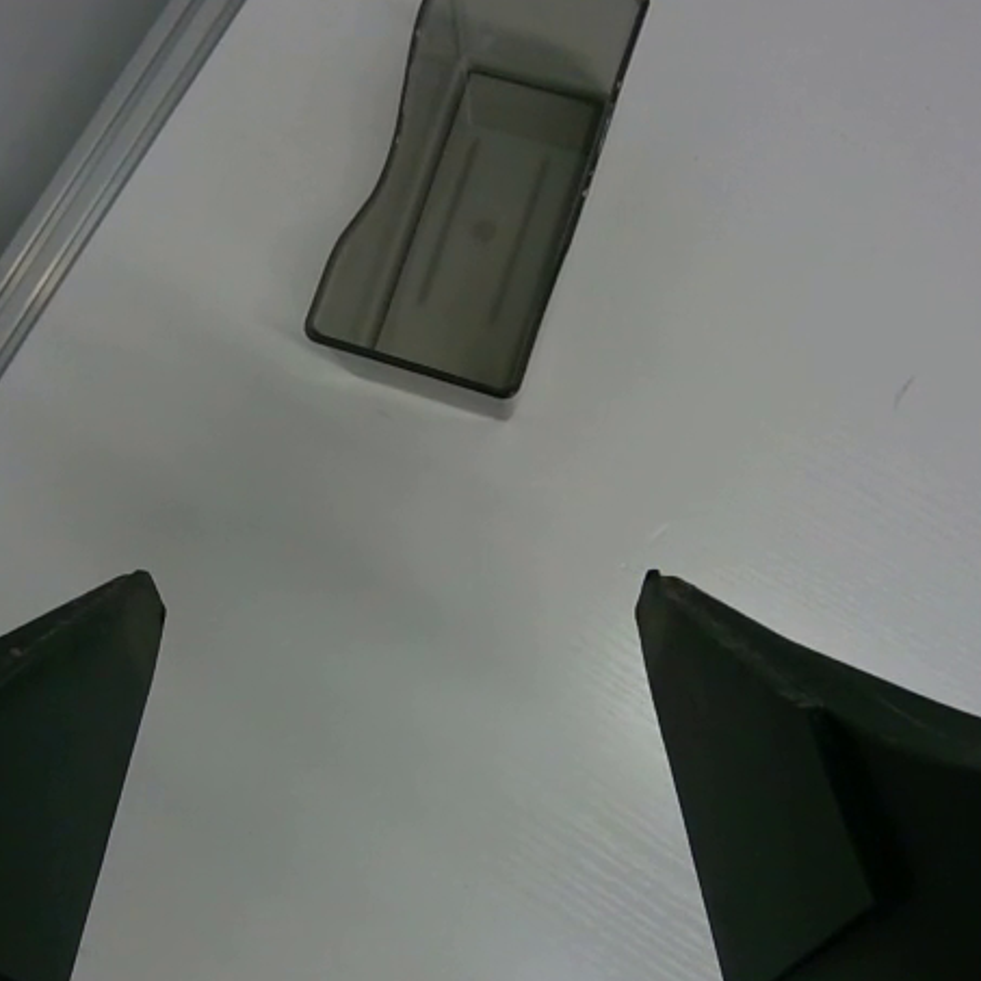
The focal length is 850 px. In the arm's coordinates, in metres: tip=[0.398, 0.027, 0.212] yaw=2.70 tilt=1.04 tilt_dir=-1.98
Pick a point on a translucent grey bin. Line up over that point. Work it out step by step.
Translucent grey bin: pixel (436, 282)
Spot straight below the gripper: (446, 613)
Offset right in the image ≈ -0.002 m
Offset up in the image ≈ 0.141 m
Image right, in the arm's axes = (cos(yaw), sin(yaw)) = (cos(2.70), sin(2.70)) = (-0.904, 0.427)
Image up, in the arm's axes = (-sin(yaw), cos(yaw)) = (-0.427, -0.904)
Move = offset right × image right + offset up × image up = -0.002 × (-0.904, 0.427) + 0.141 × (-0.427, -0.904) = (-0.058, -0.128) m
Target = tip + move = (0.398, 0.027) + (-0.058, -0.128) = (0.340, -0.101) m
Length of the move = √((-0.058)² + (-0.128)²) = 0.141 m
Lined up before the move (within 0.02 m)? 0.141 ≥ 0.02, so no
